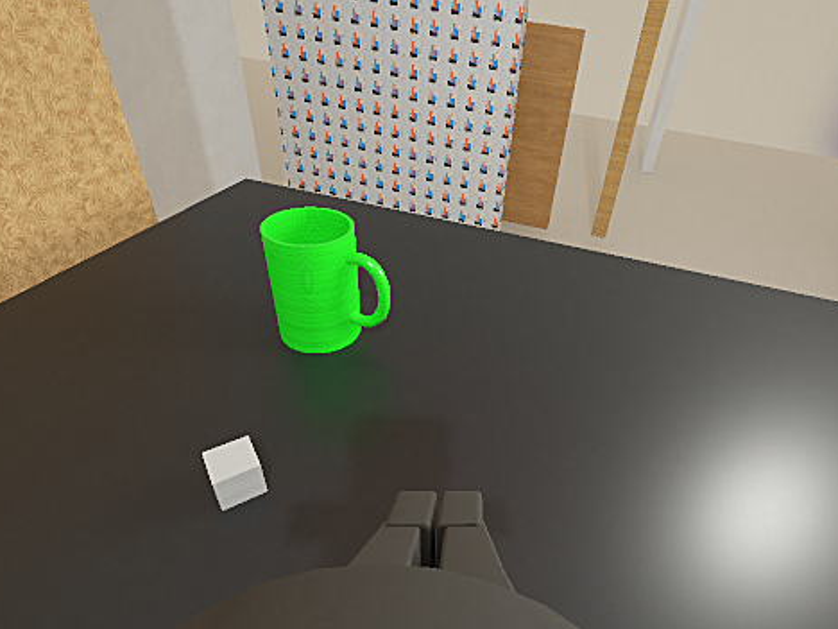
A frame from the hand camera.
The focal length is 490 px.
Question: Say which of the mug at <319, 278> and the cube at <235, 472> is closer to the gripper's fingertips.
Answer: The cube

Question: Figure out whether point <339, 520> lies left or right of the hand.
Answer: Left

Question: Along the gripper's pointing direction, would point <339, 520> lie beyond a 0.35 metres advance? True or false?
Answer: False

